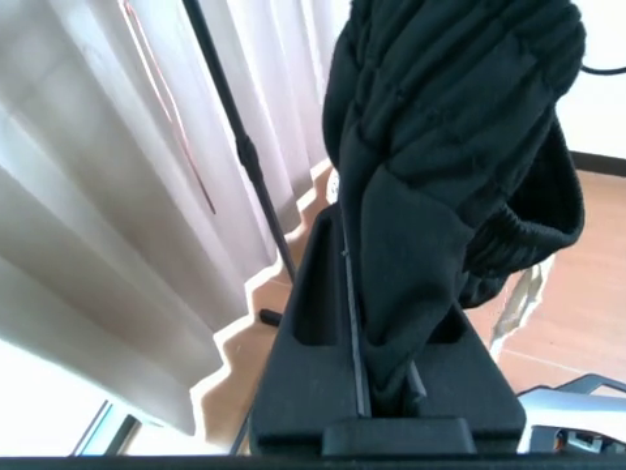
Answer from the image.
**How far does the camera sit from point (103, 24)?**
approximately 669 mm

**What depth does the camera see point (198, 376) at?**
approximately 1206 mm

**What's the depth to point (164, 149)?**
approximately 866 mm

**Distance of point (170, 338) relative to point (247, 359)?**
approximately 401 mm

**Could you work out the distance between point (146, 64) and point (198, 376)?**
approximately 834 mm

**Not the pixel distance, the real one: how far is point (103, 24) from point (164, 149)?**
approximately 253 mm

